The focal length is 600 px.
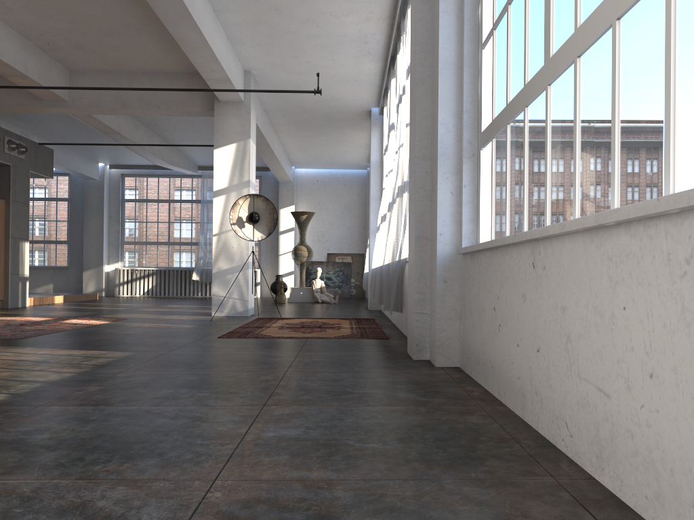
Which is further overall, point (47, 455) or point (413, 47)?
point (413, 47)

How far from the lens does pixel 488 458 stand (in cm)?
218

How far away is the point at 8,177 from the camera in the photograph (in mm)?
11355

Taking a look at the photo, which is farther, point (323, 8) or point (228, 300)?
point (228, 300)

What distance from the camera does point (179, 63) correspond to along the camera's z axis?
9.40 metres

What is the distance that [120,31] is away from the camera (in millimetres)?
8164

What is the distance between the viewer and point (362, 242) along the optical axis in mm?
18692

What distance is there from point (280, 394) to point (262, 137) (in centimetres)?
967

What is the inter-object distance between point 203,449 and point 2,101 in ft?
32.2

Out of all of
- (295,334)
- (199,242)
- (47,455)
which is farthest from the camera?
(199,242)

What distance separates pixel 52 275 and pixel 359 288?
9373mm

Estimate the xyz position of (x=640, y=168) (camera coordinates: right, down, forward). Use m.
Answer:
(0.86, -0.33, 1.93)

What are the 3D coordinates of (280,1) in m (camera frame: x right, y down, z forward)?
(-1.12, -3.28, 7.24)

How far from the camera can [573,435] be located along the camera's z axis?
85.4 inches

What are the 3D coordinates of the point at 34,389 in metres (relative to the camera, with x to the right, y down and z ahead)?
(-1.91, 0.66, 3.39)

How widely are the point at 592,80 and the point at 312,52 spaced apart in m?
7.23

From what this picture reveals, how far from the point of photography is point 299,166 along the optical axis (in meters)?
18.0

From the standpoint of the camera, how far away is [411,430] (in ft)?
8.39

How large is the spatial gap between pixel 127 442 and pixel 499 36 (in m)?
3.12

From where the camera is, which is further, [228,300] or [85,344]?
[228,300]

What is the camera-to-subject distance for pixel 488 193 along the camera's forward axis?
4.04 metres

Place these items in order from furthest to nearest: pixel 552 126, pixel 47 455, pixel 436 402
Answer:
pixel 436 402 > pixel 552 126 > pixel 47 455

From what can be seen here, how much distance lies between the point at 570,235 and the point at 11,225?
1194 cm
